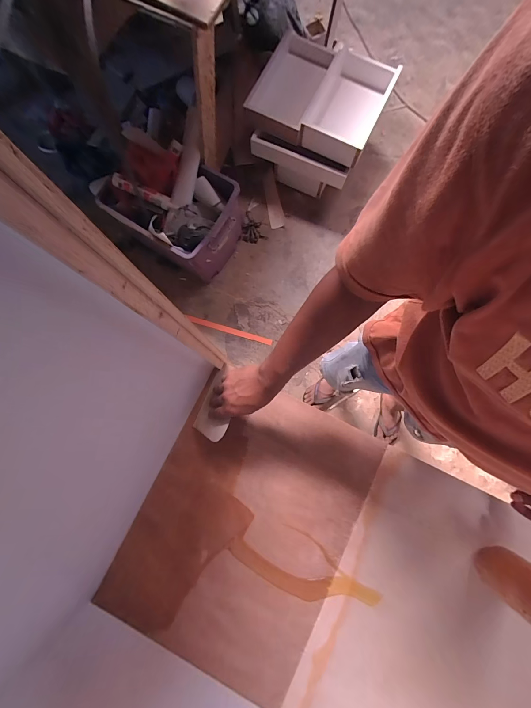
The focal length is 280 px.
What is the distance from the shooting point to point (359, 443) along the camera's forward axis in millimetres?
606

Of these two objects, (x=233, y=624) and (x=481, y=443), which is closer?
(x=481, y=443)

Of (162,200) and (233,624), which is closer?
(233,624)

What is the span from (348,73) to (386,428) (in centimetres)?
153.3

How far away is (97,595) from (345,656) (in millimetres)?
497

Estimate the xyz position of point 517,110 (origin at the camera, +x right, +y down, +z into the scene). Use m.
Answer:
(0.111, -0.107, 0.124)

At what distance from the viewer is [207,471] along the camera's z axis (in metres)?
0.61

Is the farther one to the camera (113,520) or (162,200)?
(162,200)

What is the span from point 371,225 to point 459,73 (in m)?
1.84

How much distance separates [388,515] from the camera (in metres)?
0.58

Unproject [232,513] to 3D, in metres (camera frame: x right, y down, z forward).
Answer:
(-0.069, 0.336, 0.592)

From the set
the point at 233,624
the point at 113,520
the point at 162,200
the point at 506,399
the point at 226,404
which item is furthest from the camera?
the point at 162,200

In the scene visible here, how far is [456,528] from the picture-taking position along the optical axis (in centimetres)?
56.9

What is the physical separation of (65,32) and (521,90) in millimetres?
1421

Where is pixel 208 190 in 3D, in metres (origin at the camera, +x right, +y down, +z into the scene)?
(-0.239, -0.689, 1.185)

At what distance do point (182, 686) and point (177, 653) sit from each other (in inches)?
1.77

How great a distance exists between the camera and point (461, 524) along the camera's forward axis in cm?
56.9

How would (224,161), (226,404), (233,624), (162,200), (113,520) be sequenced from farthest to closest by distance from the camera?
(224,161) > (162,200) > (113,520) > (233,624) > (226,404)

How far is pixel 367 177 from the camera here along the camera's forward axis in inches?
56.41

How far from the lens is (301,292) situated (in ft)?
4.54

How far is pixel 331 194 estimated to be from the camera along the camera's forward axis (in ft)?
4.58

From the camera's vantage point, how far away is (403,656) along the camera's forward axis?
21.18 inches

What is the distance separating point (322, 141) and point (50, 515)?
1.51 metres
